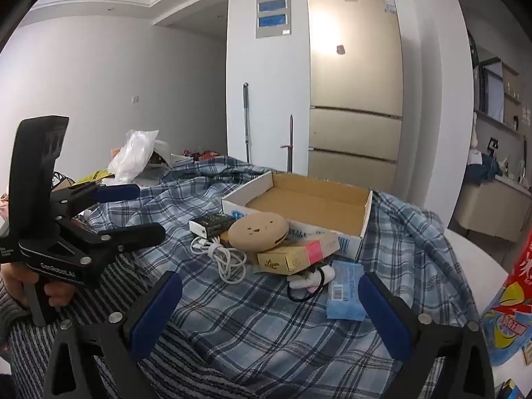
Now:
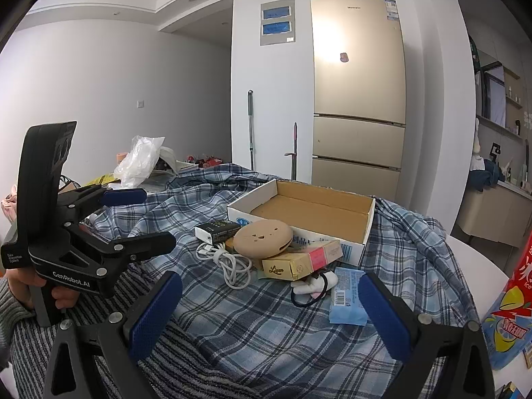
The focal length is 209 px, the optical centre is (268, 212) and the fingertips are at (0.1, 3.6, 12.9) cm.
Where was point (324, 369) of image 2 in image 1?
[322, 366]
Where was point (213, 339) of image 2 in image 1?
[209, 336]
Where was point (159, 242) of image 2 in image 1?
[149, 234]
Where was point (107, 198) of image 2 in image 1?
[100, 194]
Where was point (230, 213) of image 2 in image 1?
[225, 206]
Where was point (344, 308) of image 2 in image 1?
[342, 302]
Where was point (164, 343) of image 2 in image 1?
[159, 341]
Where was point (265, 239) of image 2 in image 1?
[260, 232]
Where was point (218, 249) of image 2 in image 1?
[212, 243]
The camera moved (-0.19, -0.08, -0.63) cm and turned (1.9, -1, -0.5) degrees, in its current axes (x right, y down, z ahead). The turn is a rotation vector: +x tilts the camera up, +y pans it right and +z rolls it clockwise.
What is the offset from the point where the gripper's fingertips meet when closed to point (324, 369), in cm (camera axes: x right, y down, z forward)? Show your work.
In image 1: (322, 366)
Lens distortion: too large to triangulate
Depth by eye: about 13.9 cm
Right of the camera: about 4.9 cm
Down from the camera: about 13.7 cm
From the fingertips = (right, down, depth) - fingertips = (4.9, 13.7, 13.9) - (0.1, 3.6, 12.9) = (4.8, 10.1, 1.0) cm
Between the fingers? no
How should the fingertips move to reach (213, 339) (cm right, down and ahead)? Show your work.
In image 1: (209, 336)
Lens distortion: too large to triangulate
Depth by eye: about 17.2 cm
Right of the camera: about -5.3 cm
Down from the camera: about 12.4 cm
From the fingertips = (right, down, depth) - fingertips = (-5.3, 12.4, 17.2) - (0.1, 3.6, 12.9) = (-5.4, 8.8, 4.3) cm
Between the fingers? no
